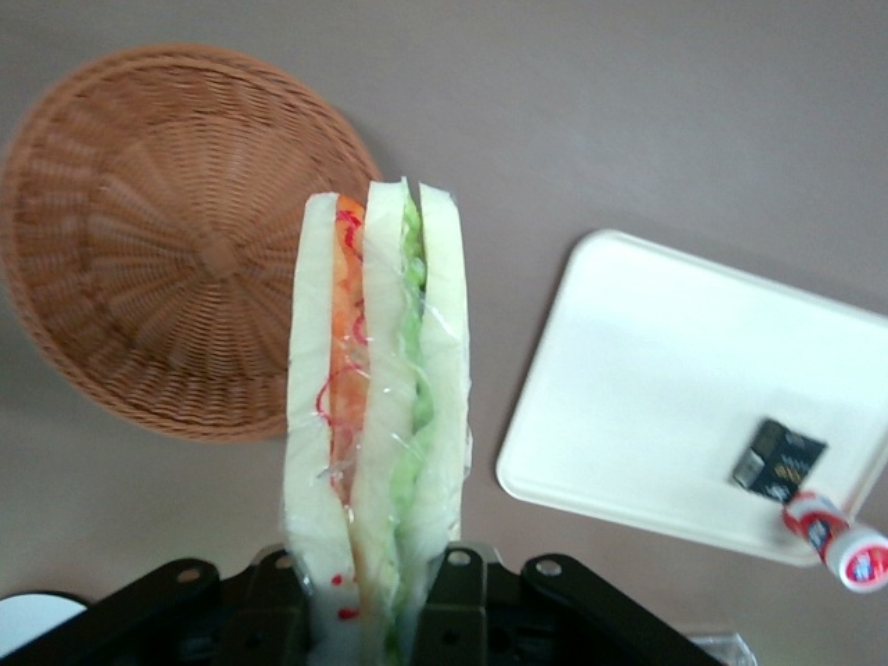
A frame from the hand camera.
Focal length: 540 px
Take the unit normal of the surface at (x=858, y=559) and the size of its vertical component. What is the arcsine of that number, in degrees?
84 degrees
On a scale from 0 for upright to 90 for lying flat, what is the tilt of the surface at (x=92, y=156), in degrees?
42 degrees
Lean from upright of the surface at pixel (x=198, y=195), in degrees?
88 degrees
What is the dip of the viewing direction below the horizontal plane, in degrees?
74 degrees
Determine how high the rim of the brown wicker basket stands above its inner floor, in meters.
0.044 m
